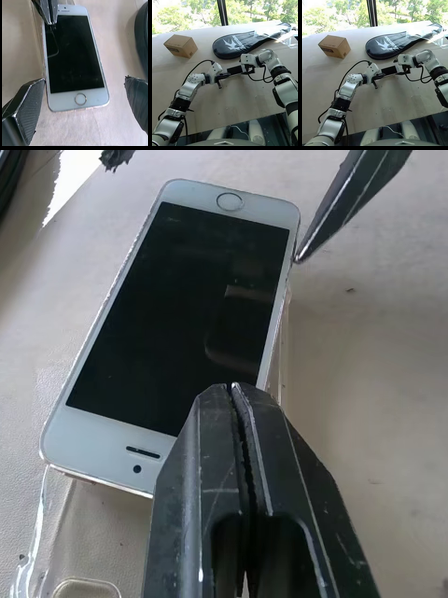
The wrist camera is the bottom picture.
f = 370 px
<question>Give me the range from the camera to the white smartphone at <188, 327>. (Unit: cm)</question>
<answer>11.6</answer>
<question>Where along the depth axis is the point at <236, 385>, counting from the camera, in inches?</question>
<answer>3.9</answer>
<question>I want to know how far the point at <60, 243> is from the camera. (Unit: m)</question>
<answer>0.169</answer>
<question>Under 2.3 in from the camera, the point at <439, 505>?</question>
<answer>No</answer>
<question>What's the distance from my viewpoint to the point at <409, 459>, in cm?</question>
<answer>12.5</answer>
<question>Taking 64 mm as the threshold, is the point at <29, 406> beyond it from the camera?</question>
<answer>Yes</answer>
